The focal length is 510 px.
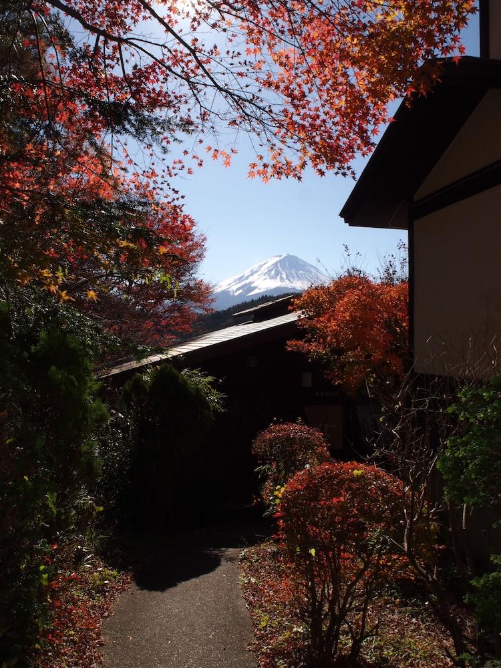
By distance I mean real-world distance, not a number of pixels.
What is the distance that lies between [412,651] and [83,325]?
482 centimetres

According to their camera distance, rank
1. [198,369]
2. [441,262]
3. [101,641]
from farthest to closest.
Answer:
[198,369] > [441,262] > [101,641]

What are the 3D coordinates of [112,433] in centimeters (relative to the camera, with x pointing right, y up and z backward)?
(-256, -184, -938)

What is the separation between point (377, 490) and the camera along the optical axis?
4582 millimetres

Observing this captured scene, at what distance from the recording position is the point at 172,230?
10.4m

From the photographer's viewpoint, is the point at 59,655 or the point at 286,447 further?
the point at 286,447

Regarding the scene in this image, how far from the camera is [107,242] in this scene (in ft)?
19.0

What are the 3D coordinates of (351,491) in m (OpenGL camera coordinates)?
(0.89, -1.40, -4.50)

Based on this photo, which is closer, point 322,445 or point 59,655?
point 59,655

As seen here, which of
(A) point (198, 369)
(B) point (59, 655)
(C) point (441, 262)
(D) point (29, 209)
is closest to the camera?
(B) point (59, 655)

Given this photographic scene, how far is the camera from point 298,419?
1010 centimetres

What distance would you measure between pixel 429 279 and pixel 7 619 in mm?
6947

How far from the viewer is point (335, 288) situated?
12812 millimetres

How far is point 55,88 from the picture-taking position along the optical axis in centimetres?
700

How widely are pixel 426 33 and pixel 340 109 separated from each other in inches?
53.2

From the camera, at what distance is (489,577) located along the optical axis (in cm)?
296

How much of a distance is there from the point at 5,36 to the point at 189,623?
7442 mm

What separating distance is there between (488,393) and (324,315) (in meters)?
8.91

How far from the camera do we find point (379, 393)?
5566 mm

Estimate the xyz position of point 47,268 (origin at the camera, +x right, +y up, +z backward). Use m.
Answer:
(-2.00, 0.65, -4.99)

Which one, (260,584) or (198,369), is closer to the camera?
(260,584)

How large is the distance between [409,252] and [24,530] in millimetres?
7009

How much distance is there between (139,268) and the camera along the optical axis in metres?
6.52
